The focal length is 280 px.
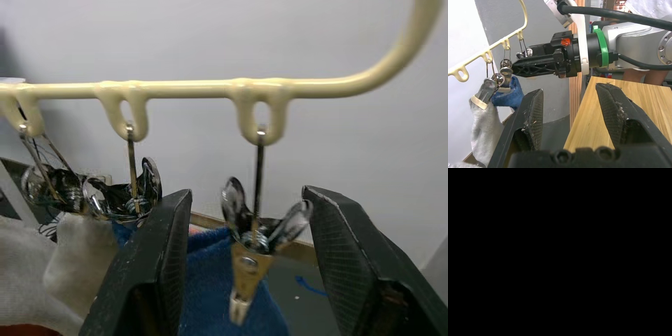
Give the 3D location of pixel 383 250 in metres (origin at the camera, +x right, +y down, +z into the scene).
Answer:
(0.038, 0.020, 0.065)

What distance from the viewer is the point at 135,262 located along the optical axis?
0.064 m

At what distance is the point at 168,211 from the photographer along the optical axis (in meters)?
0.080

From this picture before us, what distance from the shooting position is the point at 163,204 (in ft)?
0.283

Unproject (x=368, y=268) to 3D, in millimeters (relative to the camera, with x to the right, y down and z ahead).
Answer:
(33, 23, 62)

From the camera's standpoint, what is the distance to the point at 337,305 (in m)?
0.075

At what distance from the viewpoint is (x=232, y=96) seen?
0.100 metres

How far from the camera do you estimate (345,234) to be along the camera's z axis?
0.235ft

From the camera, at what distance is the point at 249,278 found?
0.368ft

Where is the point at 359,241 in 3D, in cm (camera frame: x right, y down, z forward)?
(3.3, 1.8, 6.7)

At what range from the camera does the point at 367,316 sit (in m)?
0.063

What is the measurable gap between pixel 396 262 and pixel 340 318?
24 mm

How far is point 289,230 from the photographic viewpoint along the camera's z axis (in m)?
0.101
